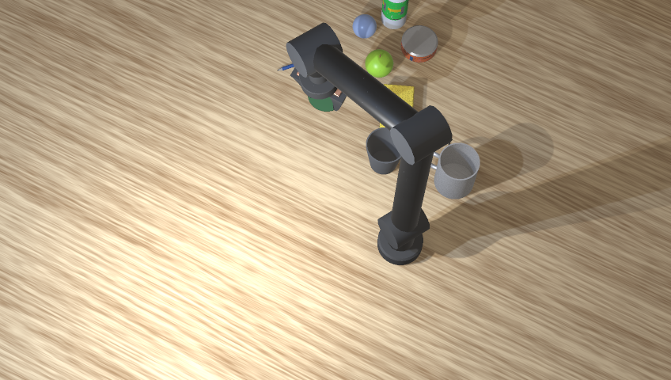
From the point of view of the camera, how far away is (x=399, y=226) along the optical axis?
239.2cm

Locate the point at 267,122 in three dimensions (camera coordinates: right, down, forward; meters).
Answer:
(-0.155, -0.155, 2.676)

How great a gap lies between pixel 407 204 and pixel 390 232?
0.15 metres

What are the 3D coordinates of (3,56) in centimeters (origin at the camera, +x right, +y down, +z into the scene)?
(-77.4, -31.1, 273.0)

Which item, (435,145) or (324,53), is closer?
(435,145)

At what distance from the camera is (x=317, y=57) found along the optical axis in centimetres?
218.2

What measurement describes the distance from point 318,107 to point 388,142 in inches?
7.52

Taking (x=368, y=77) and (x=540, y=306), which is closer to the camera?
(x=368, y=77)

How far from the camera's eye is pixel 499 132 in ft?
8.79

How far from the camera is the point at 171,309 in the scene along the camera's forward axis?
8.191 ft

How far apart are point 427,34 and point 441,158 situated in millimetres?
333

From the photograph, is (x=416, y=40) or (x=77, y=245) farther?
(x=416, y=40)

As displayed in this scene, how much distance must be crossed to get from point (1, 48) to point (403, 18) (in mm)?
944

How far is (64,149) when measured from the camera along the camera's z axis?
2.64 meters

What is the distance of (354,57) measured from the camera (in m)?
2.75

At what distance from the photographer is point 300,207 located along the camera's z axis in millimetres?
2595

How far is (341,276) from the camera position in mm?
2533

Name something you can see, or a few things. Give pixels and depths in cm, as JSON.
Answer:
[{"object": "can", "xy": [419, 43], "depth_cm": 272.5}, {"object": "ball", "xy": [364, 26], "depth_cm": 272.1}]
